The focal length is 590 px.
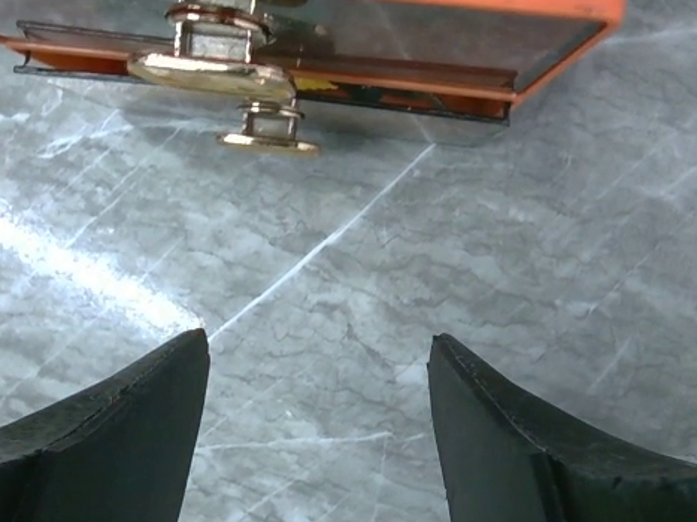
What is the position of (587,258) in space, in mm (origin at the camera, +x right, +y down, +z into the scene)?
(102, -1, 253)

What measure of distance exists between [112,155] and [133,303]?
0.220ft

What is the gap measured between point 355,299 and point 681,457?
15.9cm

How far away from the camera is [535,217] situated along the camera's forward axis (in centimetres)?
25.3

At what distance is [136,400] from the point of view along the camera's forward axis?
0.323 ft

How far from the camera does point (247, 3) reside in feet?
0.413

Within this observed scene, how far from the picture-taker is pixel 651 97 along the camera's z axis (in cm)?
24.6

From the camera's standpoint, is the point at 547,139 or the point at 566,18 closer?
the point at 566,18

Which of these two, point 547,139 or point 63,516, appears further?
point 547,139

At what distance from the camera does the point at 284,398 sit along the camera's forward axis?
26.4 cm

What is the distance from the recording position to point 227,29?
0.449ft

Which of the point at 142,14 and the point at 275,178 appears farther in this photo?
the point at 275,178

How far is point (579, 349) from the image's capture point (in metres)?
0.256

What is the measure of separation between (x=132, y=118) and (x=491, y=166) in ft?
0.520

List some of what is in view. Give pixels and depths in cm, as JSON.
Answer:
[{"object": "drawers", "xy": [339, 67], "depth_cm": 17.1}]

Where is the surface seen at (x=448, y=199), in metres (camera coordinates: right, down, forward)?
(0.043, -0.026, 0.254)

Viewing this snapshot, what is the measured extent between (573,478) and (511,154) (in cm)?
20.7

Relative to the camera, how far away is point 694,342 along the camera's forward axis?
0.253 m
